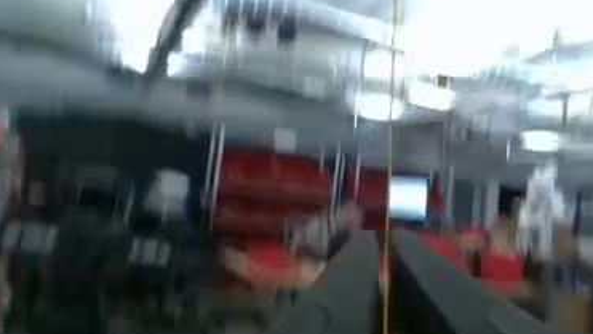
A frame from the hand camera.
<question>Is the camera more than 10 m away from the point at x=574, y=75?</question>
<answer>no</answer>
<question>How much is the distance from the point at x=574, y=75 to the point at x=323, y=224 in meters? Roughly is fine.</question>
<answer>2.7 m</answer>
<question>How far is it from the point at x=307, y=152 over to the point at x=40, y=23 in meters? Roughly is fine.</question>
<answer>2.1 m</answer>
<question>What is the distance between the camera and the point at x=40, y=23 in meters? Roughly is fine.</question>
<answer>3.8 m</answer>
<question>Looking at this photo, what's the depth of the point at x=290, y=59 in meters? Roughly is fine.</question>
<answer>4.1 m</answer>
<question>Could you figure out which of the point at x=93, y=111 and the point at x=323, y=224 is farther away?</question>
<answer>the point at x=93, y=111</answer>
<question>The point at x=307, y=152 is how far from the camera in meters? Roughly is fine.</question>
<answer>4.1 m</answer>
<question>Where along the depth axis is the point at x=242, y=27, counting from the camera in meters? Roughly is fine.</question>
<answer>3.8 m</answer>
